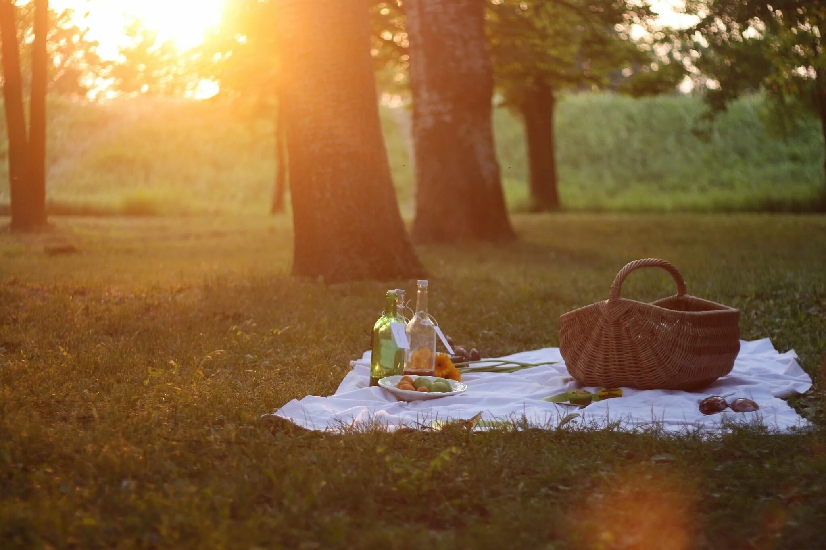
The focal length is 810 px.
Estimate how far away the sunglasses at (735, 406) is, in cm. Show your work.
Endpoints: (698, 408), (757, 404)
True size ≈ 33.0 cm
Apparent size = sqrt((757 - 698)^2 + (408 - 404)^2) = 59 px
Depth = focal length * true size / apparent size = 810 * 33.0 / 59 = 453.1 cm
